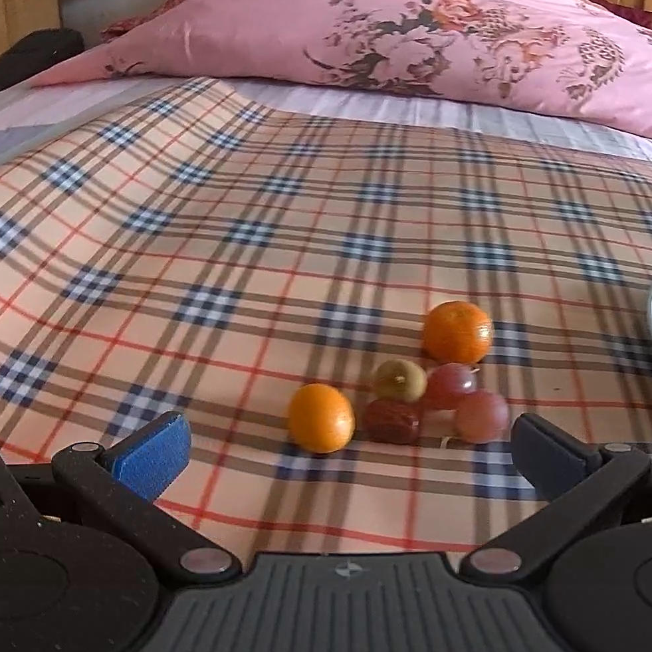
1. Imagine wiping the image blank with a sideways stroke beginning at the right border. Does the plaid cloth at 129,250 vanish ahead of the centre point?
No.
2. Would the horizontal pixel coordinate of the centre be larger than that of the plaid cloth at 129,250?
Yes.
